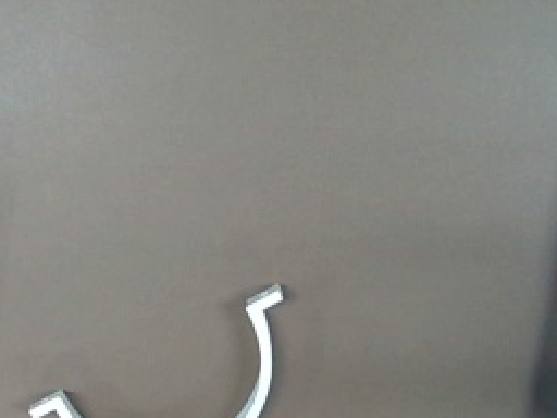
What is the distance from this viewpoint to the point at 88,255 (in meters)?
0.590

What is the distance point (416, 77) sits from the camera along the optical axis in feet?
1.954

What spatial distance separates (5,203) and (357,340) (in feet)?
0.883

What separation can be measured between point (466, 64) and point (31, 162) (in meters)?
0.302

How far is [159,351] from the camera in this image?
1.968 ft

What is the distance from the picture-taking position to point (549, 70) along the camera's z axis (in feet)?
1.973

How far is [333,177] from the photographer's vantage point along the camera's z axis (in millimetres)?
598

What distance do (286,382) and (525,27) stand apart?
28.7 centimetres

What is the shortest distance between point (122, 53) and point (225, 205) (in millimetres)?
125

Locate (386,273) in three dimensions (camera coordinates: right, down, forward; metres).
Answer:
(0.073, 0.046, 0.607)

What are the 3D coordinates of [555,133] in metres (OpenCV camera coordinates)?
(0.183, -0.048, 0.606)

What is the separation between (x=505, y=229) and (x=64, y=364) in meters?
0.326

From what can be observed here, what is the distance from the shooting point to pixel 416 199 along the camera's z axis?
23.75 inches

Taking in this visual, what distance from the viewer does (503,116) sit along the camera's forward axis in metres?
0.602

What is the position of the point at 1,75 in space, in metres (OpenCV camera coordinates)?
(-0.192, -0.093, 0.575)

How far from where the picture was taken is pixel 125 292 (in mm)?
594

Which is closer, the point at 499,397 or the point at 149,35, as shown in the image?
the point at 149,35

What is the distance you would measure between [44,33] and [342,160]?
221 mm

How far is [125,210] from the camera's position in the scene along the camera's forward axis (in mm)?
589
